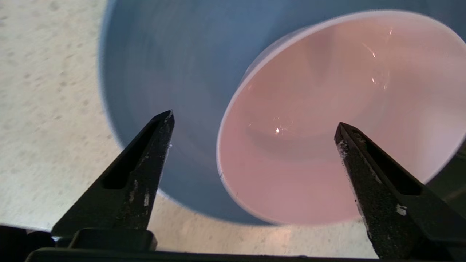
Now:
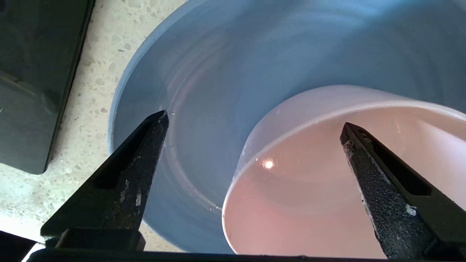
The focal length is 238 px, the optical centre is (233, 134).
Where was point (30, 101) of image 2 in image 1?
out of view
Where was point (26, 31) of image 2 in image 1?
out of view
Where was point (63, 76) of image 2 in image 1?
out of view
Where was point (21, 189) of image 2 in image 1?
out of view
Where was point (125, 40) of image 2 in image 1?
out of view
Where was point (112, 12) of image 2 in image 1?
out of view
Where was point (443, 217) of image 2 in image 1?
on the gripper
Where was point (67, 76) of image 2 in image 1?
out of view
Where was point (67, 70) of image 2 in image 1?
out of view
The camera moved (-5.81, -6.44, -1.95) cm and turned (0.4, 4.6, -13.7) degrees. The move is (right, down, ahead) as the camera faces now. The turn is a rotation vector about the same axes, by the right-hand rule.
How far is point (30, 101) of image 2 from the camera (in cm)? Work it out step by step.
Match in image 1: out of view, so can't triangulate
Depth by eye ≈ 14.1 cm
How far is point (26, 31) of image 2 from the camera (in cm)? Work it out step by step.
Match in image 1: out of view, so can't triangulate
Depth by eye ≈ 12.2 cm
